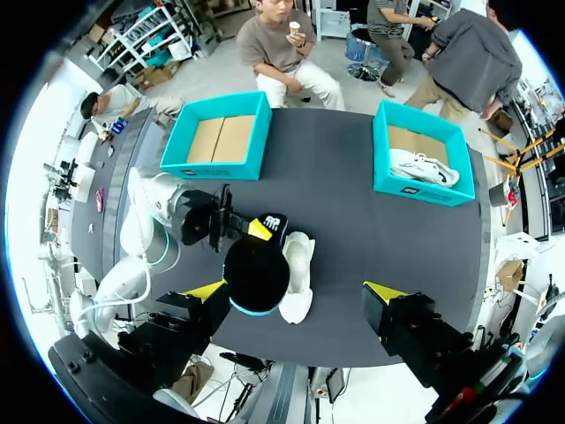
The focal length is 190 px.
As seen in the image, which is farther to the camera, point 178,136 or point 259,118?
point 178,136

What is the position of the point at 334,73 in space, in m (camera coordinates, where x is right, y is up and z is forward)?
(0.430, 1.644, 1.623)

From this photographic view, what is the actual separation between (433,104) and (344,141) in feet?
6.456

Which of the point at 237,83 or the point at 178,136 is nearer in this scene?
the point at 178,136

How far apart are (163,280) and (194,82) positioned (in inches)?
103.61

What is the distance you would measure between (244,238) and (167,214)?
0.563 ft

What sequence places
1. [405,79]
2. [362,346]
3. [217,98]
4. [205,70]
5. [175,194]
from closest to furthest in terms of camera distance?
[175,194] → [362,346] → [217,98] → [405,79] → [205,70]

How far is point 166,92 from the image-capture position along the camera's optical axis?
187.0 cm

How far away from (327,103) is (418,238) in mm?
1082

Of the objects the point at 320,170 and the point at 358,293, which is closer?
the point at 358,293

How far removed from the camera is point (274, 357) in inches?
21.11

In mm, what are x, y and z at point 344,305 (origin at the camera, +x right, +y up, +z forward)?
(158, -287, 547)

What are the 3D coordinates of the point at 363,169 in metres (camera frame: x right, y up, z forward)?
(0.232, 0.168, 0.601)

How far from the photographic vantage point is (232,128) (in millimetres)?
672

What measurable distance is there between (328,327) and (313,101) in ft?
5.862

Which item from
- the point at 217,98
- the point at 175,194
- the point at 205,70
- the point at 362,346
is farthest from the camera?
the point at 205,70

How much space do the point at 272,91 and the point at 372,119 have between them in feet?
2.346

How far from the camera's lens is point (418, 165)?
0.484 m

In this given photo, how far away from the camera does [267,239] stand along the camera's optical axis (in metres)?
0.299

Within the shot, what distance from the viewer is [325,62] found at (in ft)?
5.469

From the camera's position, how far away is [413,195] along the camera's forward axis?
542 mm

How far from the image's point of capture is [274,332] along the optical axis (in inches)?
21.74

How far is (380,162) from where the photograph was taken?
20.91 inches
